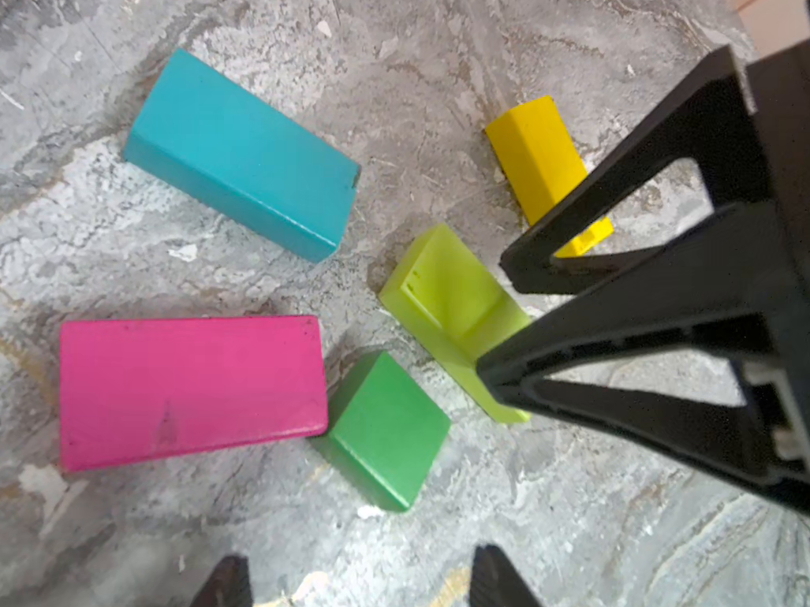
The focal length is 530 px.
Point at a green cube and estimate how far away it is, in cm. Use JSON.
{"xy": [388, 425], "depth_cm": 14.2}
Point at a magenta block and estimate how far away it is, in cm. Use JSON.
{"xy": [167, 385], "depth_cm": 11.3}
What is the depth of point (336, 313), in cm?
15.8
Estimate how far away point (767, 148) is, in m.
0.09
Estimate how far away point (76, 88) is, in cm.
13.6
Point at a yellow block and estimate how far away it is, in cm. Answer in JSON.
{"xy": [530, 143], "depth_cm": 20.3}
